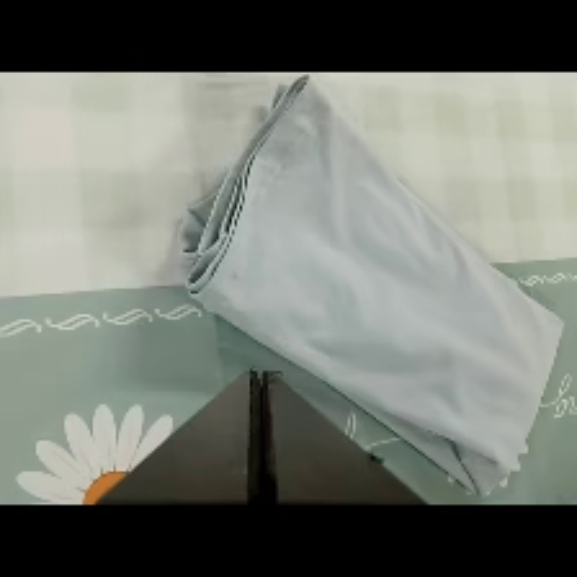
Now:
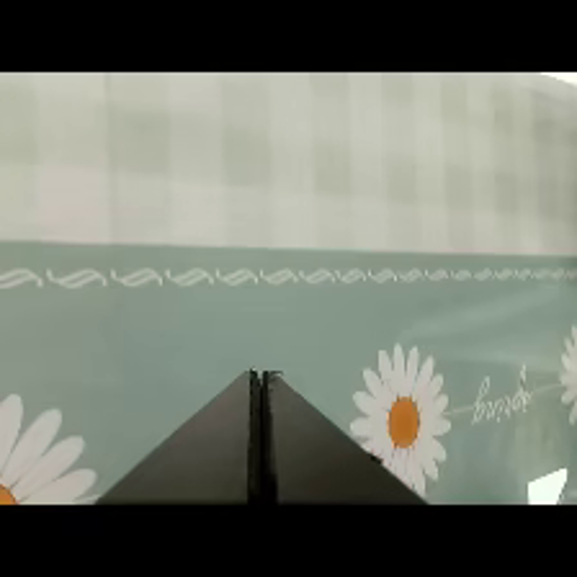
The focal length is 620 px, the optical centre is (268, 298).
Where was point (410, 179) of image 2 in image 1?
[472, 197]
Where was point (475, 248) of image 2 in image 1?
[545, 254]
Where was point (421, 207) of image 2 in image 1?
[484, 222]
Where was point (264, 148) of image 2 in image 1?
[330, 189]
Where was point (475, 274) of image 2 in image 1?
[547, 279]
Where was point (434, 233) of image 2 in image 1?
[500, 244]
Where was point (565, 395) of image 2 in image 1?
out of view
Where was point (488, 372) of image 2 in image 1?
[568, 370]
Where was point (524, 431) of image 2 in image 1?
out of view
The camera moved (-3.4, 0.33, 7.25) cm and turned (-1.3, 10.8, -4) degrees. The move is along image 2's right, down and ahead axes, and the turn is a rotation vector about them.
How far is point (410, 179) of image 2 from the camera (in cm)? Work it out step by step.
Same point in image 1: (472, 197)
Lens distortion: small
With the camera's turn undone = (472, 197) rotated by (1.3, -10.8, 4) degrees = (356, 197)
Disparity in x = 356 - 410 = -54 px
Pixels from centre = 356 - 268 = 88 px
Depth = (focal length * move right - pixels from centre * move ahead) / disparity = (620 * (-3.4) - 88 * 7.25) / (-54) = (-2108 - 638) / (-54) = -2746 / (-54) = 50.9 cm
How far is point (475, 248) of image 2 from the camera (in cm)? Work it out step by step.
Same point in image 1: (545, 254)
Lens distortion: small
With the camera's turn undone = (545, 254) rotated by (1.3, -10.8, 4) degrees = (417, 257)
Disparity in x = 417 - 475 = -58 px
Pixels from centre = 417 - 268 = 149 px
Depth = (focal length * move right - pixels from centre * move ahead) / disparity = (620 * (-3.4) - 149 * 7.25) / (-58) = (-2108 - 1080.25) / (-58) = -3188.25 / (-58) = 55.0 cm
